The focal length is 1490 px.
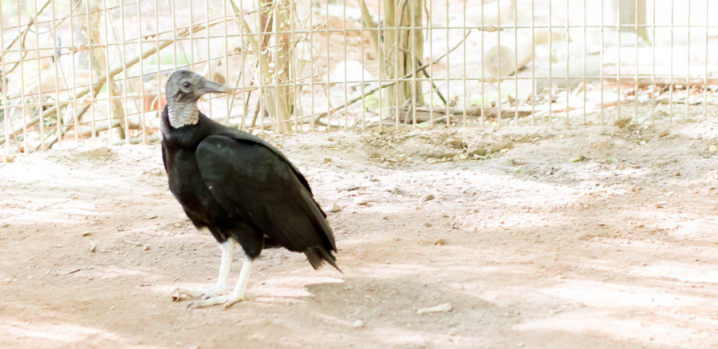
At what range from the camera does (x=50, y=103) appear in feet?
45.7

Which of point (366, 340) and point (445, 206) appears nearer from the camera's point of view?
point (366, 340)

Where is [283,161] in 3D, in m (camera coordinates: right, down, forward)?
(-0.39, -0.07, 7.64)

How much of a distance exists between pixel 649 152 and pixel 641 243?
14.6 feet

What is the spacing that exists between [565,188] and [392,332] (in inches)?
205

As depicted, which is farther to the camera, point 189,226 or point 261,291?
point 189,226

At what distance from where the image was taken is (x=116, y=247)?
31.2 feet

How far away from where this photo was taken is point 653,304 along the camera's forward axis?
22.8 ft

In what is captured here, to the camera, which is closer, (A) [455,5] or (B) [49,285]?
(B) [49,285]

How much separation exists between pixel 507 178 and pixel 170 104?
5154 mm

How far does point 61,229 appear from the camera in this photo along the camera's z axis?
1028 cm

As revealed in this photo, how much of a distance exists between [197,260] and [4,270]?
1142mm

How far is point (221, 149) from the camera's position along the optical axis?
283 inches

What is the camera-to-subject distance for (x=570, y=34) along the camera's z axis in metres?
35.6

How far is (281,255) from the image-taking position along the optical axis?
30.0ft

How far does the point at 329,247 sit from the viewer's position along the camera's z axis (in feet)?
25.7

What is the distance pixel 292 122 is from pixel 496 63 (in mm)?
7029

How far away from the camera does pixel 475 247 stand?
906cm

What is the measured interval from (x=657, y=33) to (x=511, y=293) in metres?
22.5

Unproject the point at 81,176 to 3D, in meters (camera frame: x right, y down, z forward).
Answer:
(-2.38, 0.02, 12.80)

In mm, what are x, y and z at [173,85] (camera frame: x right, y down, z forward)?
(-941, -449, 7562)

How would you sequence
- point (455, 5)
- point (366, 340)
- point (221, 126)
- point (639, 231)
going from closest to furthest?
1. point (366, 340)
2. point (221, 126)
3. point (639, 231)
4. point (455, 5)

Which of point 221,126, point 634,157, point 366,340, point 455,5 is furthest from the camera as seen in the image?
point 455,5
